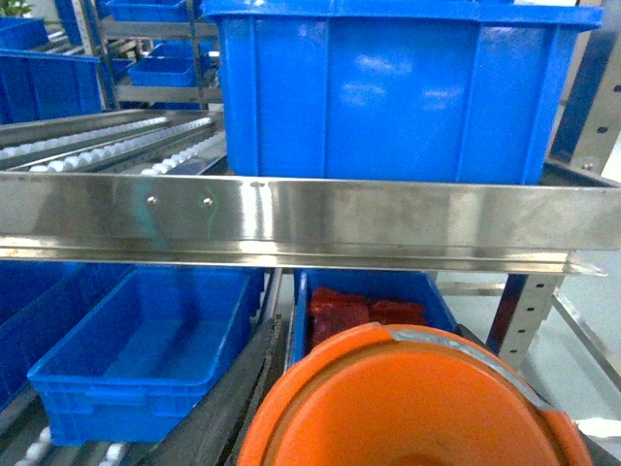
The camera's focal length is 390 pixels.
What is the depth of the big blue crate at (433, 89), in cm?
36.9
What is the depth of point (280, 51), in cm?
34.7
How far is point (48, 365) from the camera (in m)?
0.715
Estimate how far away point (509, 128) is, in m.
0.374
